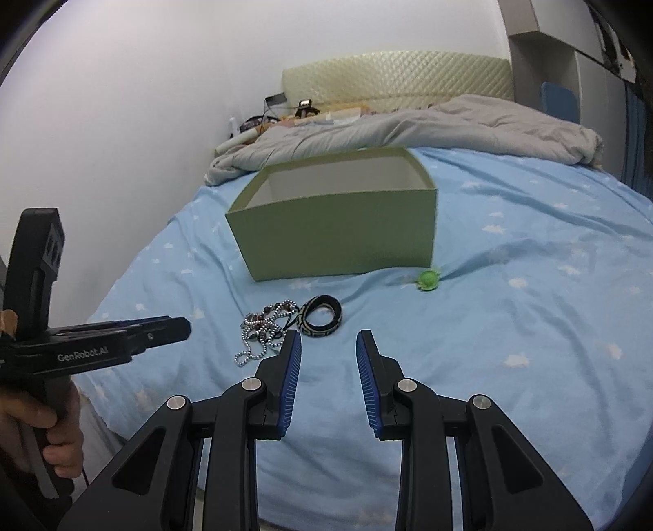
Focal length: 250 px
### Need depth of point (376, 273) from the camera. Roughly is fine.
~28 centimetres

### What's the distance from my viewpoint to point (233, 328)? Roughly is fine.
~27 centimetres

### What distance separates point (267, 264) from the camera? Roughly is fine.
~31 centimetres

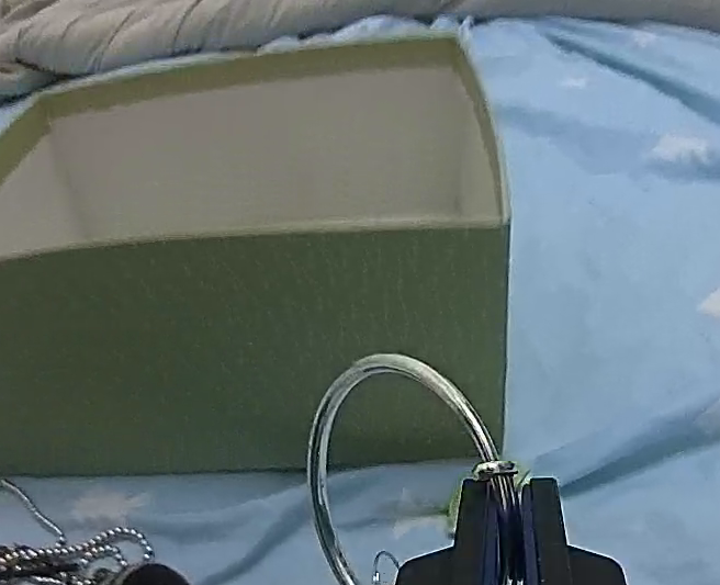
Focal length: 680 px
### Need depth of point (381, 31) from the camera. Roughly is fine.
~66 centimetres

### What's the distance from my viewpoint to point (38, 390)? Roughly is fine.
~24 centimetres

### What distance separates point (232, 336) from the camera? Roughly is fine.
~22 centimetres

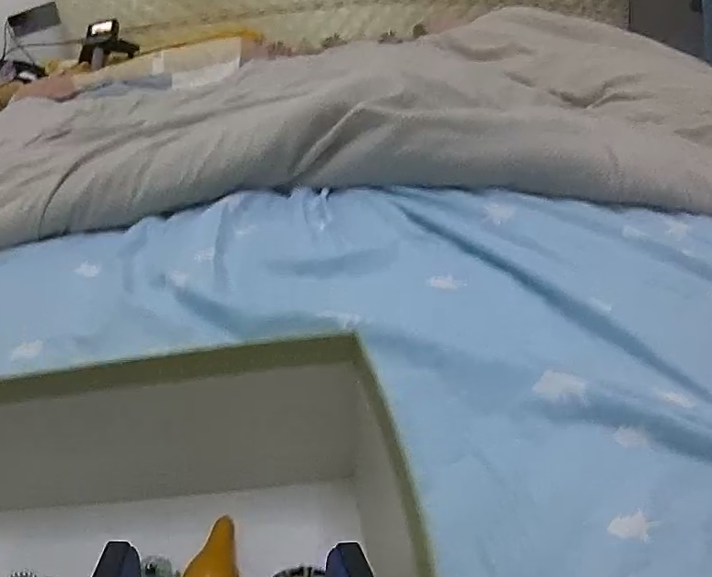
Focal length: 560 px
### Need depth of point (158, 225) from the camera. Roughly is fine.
~58 centimetres

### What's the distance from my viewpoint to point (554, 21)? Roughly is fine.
~103 centimetres

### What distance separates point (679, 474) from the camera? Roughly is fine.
~30 centimetres

